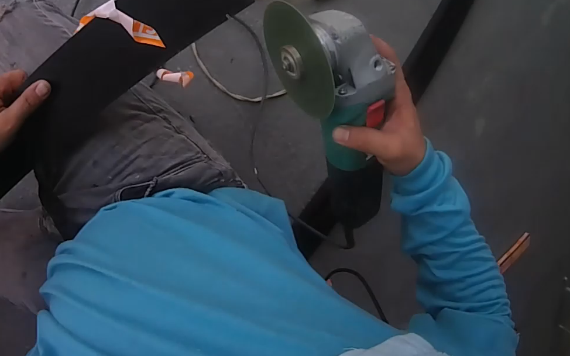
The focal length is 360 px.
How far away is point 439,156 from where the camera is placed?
349 millimetres

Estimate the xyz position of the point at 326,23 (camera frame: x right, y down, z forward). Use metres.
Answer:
(0.033, -0.117, 0.254)

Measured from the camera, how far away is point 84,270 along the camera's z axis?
253 mm

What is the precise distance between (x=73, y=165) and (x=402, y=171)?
0.350 meters

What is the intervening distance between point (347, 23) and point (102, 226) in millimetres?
287

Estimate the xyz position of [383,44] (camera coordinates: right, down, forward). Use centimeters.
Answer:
(9.4, -12.2, 30.9)

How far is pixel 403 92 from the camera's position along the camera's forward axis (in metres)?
0.325

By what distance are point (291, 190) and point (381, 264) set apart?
27.6cm

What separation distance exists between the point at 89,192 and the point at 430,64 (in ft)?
2.915

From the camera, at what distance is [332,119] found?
30.7 cm

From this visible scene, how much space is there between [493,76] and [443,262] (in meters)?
0.890

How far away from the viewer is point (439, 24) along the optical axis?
87.2 cm

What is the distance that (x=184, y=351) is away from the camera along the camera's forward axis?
0.625 feet

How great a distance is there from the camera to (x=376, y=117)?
307 millimetres

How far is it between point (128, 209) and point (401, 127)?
0.276 meters

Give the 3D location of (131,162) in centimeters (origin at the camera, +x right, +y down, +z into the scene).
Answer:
(-16.9, -1.6, 37.0)

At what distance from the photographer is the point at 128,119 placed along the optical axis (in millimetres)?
376

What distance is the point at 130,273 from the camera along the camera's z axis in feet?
0.782
